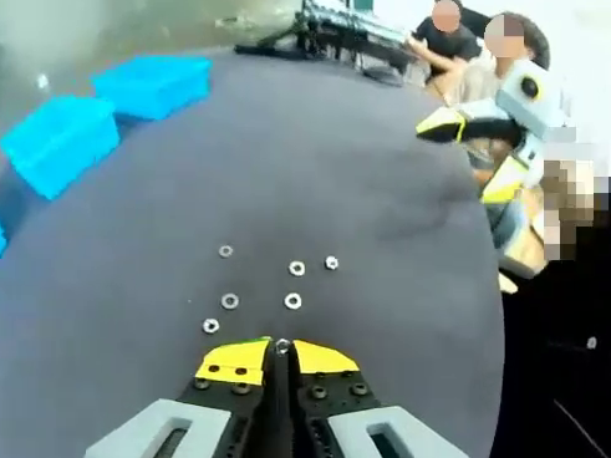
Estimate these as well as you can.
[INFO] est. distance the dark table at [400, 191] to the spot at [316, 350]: 7.7 inches
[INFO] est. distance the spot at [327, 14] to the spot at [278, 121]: 17.8 inches
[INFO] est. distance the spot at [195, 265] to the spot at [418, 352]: 6.0 inches
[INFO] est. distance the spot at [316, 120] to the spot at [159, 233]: 9.5 inches
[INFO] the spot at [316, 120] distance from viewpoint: 12.6 inches
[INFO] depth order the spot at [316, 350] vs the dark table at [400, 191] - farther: The dark table at [400, 191]
